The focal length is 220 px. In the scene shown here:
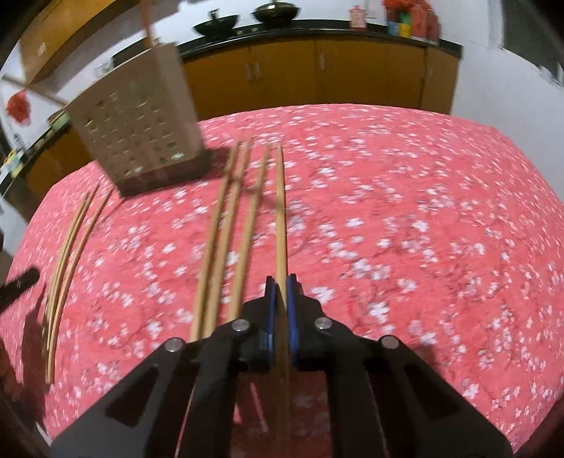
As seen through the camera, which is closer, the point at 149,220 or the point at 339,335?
the point at 339,335

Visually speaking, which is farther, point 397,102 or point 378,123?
point 397,102

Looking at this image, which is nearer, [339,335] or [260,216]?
[339,335]

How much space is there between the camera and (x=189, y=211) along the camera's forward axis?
0.183 m

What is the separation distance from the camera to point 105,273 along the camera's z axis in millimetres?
150

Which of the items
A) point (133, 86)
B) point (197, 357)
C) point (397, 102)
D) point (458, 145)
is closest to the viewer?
point (197, 357)

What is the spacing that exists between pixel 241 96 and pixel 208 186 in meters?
1.213

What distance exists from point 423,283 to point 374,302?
1.51 inches

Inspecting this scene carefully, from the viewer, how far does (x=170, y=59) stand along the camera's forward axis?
127mm

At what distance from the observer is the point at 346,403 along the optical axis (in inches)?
1.68

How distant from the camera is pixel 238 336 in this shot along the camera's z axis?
7.2 centimetres

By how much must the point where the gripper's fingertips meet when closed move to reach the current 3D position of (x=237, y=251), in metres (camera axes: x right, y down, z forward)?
(-0.032, -0.021, 0.022)

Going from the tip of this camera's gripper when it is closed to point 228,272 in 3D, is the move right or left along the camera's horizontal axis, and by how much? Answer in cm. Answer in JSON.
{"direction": "left", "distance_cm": 3.7}

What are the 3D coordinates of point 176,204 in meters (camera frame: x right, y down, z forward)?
(-0.102, -0.025, 0.193)

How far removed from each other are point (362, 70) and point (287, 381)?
1.509m

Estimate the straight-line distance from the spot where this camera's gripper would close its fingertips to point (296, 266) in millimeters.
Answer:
18

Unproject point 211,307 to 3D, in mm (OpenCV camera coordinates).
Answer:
(-44, 49, 126)

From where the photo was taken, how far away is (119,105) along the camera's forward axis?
0.425ft

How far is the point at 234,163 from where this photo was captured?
220 millimetres

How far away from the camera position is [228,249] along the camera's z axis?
0.153 meters

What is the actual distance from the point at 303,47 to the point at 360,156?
1192mm

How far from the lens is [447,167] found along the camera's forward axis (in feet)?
0.621

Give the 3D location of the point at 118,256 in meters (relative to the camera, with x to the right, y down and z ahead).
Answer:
(-0.153, 0.025, 0.161)

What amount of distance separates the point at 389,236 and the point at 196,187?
181 mm

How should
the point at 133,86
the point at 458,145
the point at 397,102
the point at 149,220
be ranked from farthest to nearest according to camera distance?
the point at 397,102 > the point at 458,145 > the point at 149,220 > the point at 133,86

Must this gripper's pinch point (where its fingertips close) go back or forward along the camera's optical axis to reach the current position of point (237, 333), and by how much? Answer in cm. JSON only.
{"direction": "back", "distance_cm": 5.6}

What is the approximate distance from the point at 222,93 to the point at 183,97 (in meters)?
1.186
